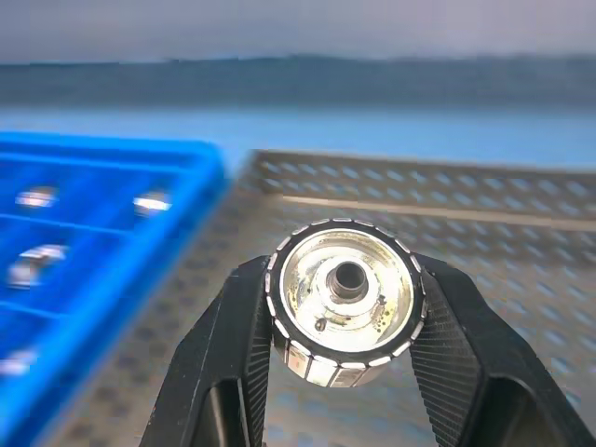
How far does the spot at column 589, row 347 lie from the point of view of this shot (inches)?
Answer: 7.5
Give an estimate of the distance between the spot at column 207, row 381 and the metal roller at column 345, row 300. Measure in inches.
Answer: 1.4
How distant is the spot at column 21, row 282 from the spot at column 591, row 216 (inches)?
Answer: 15.0
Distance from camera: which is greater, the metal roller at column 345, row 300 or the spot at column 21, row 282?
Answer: spot at column 21, row 282
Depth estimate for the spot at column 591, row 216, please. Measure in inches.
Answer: 9.0
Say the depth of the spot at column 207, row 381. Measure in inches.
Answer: 2.3
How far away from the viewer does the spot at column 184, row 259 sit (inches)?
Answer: 9.0
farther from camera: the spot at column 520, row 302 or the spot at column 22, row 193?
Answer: spot at column 22, row 193
